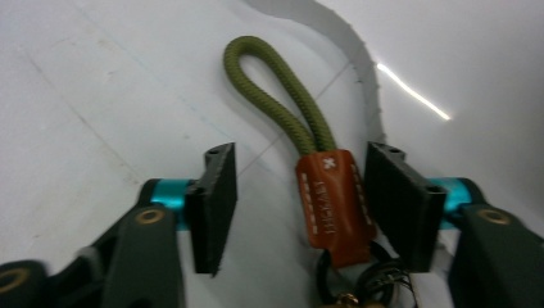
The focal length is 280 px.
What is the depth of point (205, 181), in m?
0.071
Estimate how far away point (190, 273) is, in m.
0.098
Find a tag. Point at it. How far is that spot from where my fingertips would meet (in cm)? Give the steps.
Where the fingertips would meet: at (293, 169), depth ≈ 11.2 cm
Tag: at (340, 226), depth ≈ 9.2 cm
Forward = object depth - fingertip depth = 9.2 - 11.2 = -2.0 cm
Right of the fingertips ≈ 1.4 cm
Down from the fingertips ≈ 1.8 cm
Straight-line distance = √(forward² + right² + down²) = √((-2.0)² + 1.4² + 1.8²) = 3.0 cm
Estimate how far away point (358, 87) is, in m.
0.122
